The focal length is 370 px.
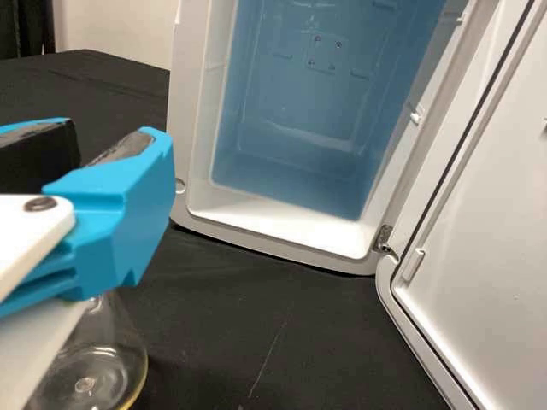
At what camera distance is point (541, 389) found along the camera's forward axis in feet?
0.788

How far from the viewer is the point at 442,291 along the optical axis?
32.9 cm

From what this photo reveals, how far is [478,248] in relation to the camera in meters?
0.296

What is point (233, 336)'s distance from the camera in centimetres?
32.3

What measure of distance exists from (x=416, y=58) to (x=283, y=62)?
6.63 inches

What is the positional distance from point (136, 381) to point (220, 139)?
0.992 ft

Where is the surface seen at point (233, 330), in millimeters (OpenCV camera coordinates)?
(-36, 112, 329)

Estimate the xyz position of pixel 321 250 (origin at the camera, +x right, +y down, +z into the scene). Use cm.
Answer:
(5.4, 5.4, 42.3)

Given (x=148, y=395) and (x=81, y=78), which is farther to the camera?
(x=81, y=78)

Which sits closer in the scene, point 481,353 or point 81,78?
point 481,353

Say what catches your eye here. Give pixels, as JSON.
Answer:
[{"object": "flask", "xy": [86, 376]}]

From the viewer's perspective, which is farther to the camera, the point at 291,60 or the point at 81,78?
the point at 81,78

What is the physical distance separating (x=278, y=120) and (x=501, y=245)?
0.336m

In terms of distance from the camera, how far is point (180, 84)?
1.241ft

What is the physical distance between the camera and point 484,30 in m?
0.305

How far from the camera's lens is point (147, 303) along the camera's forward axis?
13.18 inches

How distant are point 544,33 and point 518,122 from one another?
0.201 feet

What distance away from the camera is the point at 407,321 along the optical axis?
1.184ft
